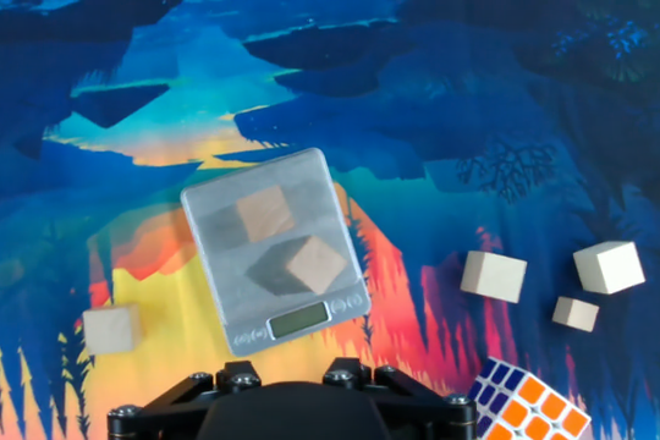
Question: If a vertical line is drawn on the image halfway between the small pale wooden cube at pixel (x=262, y=208) and the puzzle cube at pixel (x=526, y=413), is the small pale wooden cube at pixel (x=262, y=208) to its left or right? Answer in JSON.
Answer: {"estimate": "left"}

Question: If I crop a thin strip at a time from the left side, which of the block at pixel (x=606, y=262) or the small pale wooden cube at pixel (x=262, y=208) stays in the picture longer? Answer in JSON.
Answer: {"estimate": "the block"}

Question: If I flick the puzzle cube at pixel (x=526, y=413) sideways toward whichever left-or-right border of the image is closest, does it go left or right? Answer in JSON.
Answer: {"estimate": "right"}

